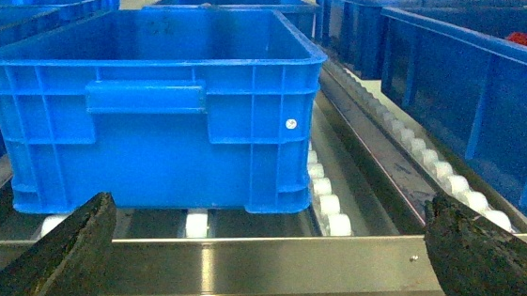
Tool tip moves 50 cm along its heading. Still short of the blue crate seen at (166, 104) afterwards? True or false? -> false
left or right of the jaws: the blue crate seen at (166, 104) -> left
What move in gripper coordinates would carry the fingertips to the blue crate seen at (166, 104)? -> left 6.8 cm, down 8.0 cm and forward 21.1 cm
